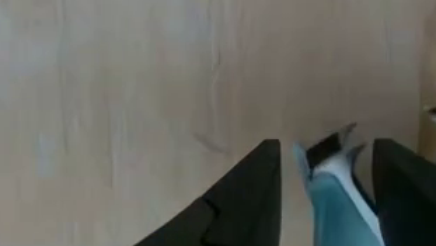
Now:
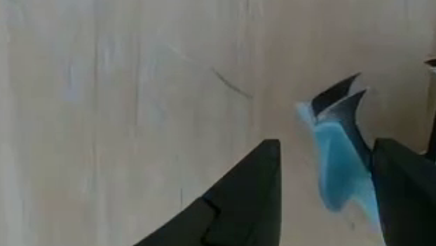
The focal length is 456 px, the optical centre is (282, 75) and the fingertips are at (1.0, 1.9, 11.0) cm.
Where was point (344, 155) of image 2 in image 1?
[341, 211]
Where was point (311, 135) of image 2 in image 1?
[307, 191]
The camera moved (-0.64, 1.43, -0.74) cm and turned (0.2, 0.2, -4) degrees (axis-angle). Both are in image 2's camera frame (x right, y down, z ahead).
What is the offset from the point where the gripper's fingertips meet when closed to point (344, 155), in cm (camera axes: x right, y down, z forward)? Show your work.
Match in image 1: (341, 211)
Lens distortion: small
Without the rotation = (341, 211) rotated by (-0.2, -0.2, 4) degrees = (330, 216)
Shift in y = 216 − 155 = 61 px
Pixels from centre = 216 − 75 = 141 px
Depth = (focal length × move down − pixels from centre × move ahead) ÷ shift = (456 × 1.43 − 141 × (-0.74)) ÷ 61 = (652.08 − (-104.34)) ÷ 61 = 756.42 ÷ 61 = 12.4 cm
Right of the camera = (x − centre x) × depth ÷ focal length = (344 − 282) × 12.4 ÷ 456 = 1.7 cm
Down from the camera = (y − centre y) × depth ÷ focal length = (155 − 75) × 12.4 ÷ 456 = 2.2 cm
Offset = (right, down, depth) − fingertips = (1.7, 2.2, 12.4) − (1.0, 1.9, 11.0) = (0.7, 0.3, 1.4) cm
Is that point where the fingertips would close? maybe
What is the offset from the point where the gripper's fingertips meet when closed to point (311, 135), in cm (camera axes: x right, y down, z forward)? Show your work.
Match in image 1: (307, 191)
Lens distortion: small
Without the rotation = (307, 191) rotated by (-0.2, -0.2, 4) degrees = (297, 194)
Shift in y = 194 − 135 = 59 px
Pixels from centre = 194 − 75 = 119 px
Depth = (focal length × move down − pixels from centre × move ahead) ÷ shift = (456 × 1.43 − 119 × (-0.74)) ÷ 59 = (652.08 − (-88.06)) ÷ 59 = 740.14 ÷ 59 = 12.5 cm
Right of the camera = (x − centre x) × depth ÷ focal length = (311 − 282) × 12.5 ÷ 456 = 0.8 cm
Down from the camera = (y − centre y) × depth ÷ focal length = (135 − 75) × 12.5 ÷ 456 = 1.6 cm
Offset = (right, down, depth) − fingertips = (0.8, 1.6, 12.5) − (1.0, 1.9, 11.0) = (-0.2, -0.3, 1.5) cm
Is that point where the fingertips would close? no
